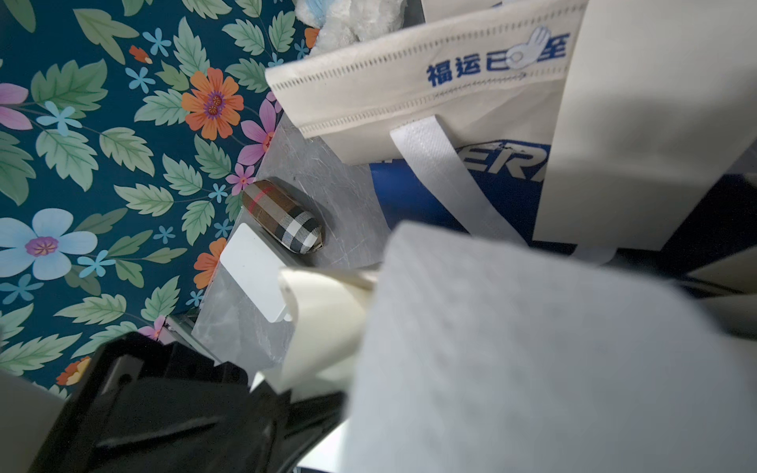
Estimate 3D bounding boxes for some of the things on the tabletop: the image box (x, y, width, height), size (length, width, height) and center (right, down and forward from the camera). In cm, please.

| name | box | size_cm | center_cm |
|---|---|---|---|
| plaid pouch | [242, 180, 81, 74] | [15.7, 5.6, 4.0] | [-14.2, -2.9, 41.4] |

